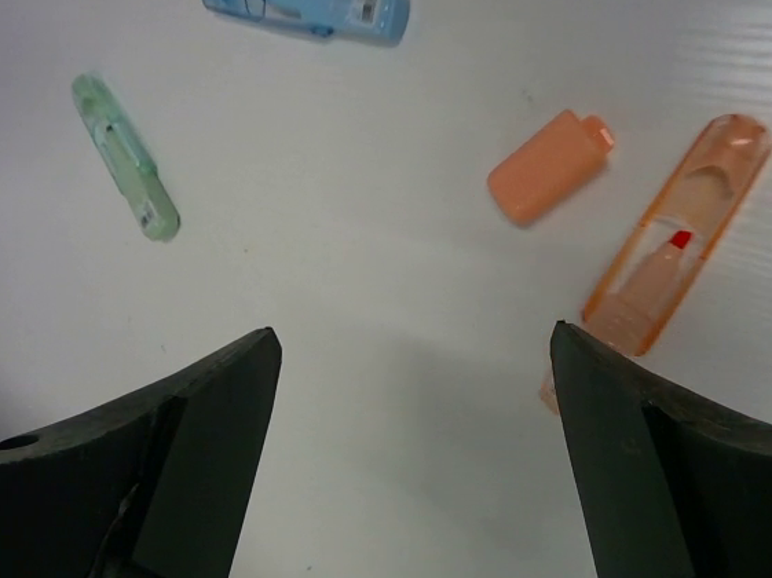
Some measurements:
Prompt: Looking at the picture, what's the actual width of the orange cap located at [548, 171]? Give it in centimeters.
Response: Approximately 2.5 cm.

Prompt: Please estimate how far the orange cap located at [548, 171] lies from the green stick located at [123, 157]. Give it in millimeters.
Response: Approximately 268 mm.

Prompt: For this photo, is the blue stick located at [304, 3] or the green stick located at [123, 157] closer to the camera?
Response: The blue stick.

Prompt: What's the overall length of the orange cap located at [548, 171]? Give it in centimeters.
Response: Approximately 4.8 cm.

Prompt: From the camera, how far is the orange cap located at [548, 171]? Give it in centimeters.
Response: Approximately 19.2 cm.

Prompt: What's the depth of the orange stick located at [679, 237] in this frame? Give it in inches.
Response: Approximately 7.0 in.

